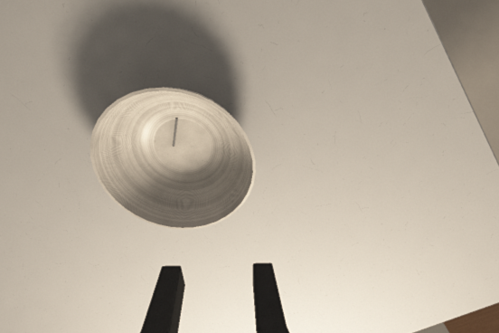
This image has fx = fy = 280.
What forward advance puts the fingertips level with the bowl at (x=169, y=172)?
Around 0.237 m.
What forward advance puts the fingertips level with the driver bit?
Around 0.236 m.
What forward advance puts the fingertips level with the surface at (x=229, y=190)?
Around 0.207 m.
What forward advance puts the fingertips level with the surface at (x=75, y=126)?
Around 0.246 m.
